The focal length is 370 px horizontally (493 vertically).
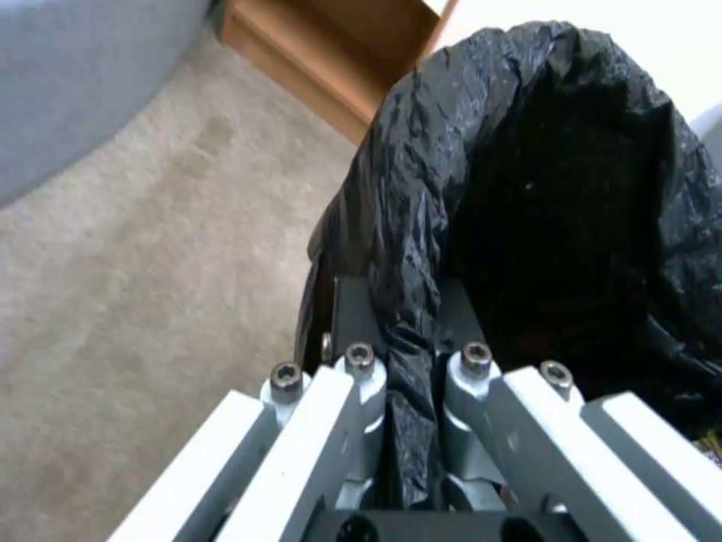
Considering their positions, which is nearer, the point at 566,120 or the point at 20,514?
the point at 566,120

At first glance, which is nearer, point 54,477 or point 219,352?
point 54,477

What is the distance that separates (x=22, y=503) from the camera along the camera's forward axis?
0.955ft

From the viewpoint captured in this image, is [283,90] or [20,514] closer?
[20,514]

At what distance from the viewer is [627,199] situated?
7.37 inches

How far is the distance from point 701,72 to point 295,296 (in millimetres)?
1179

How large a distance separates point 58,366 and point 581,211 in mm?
445

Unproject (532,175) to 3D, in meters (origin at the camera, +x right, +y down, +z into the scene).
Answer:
(0.084, -0.035, 0.182)

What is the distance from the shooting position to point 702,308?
0.602ft

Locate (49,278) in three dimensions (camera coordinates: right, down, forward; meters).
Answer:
(-0.328, 0.007, 0.380)

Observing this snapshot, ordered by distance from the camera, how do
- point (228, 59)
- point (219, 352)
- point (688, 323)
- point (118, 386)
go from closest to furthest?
point (688, 323) → point (118, 386) → point (219, 352) → point (228, 59)

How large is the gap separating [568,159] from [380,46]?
3.074ft

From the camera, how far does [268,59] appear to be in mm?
796

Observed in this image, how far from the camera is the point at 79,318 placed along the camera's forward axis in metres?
0.377

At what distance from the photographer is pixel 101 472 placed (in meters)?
0.325

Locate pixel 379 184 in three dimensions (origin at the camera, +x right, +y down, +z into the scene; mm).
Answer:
(5, -20, 113)

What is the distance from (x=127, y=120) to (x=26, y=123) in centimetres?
17.0

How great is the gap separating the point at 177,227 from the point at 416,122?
464mm

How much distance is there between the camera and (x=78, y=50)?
0.386m

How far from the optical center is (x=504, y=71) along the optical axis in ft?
0.445

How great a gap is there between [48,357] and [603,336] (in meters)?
0.461

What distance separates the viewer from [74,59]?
1.270 feet

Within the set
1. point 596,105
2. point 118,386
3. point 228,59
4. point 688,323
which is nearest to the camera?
point 596,105
